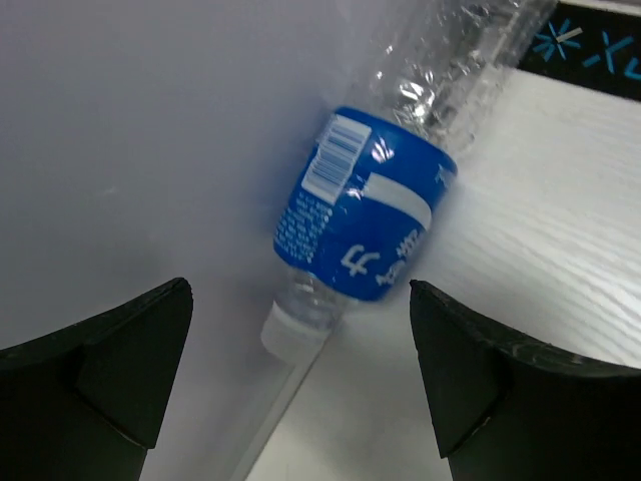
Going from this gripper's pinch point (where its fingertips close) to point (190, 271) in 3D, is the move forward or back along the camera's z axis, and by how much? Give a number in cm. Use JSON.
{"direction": "forward", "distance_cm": 2.1}

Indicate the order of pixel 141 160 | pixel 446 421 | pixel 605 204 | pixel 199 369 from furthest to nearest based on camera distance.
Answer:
1. pixel 199 369
2. pixel 605 204
3. pixel 141 160
4. pixel 446 421

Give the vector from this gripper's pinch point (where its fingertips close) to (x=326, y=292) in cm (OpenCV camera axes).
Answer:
(1.1, 0.4, 2.5)

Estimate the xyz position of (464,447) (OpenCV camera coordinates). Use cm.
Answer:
(3.7, 4.9, 9.4)

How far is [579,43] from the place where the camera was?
17.2 centimetres

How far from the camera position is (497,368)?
78 mm

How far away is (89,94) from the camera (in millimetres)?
109

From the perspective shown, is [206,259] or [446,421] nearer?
[446,421]

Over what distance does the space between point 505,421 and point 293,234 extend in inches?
4.19

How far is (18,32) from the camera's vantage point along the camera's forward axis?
3.62 inches

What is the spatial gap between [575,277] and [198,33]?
170 mm

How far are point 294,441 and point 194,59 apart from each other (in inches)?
7.50

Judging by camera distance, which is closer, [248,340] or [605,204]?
[605,204]

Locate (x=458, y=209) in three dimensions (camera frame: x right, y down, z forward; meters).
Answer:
(0.070, -0.017, 0.188)

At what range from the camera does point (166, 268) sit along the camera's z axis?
0.526ft

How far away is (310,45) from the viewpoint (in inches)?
6.30

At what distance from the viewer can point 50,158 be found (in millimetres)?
109

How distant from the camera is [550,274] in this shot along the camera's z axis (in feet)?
0.545

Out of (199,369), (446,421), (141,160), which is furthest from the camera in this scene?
(199,369)

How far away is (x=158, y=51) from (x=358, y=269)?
101 mm

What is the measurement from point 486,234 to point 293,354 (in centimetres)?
10.4

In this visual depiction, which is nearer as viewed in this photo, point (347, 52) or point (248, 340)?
point (347, 52)

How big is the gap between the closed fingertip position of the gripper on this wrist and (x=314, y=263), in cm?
1.5

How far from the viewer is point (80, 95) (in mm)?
107

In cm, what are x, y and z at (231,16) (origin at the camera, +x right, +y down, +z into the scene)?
(-2.7, -7.5, 12.8)

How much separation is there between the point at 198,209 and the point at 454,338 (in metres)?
0.107

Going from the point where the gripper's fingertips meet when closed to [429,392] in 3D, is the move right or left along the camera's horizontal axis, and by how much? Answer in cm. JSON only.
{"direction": "right", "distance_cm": 4.2}
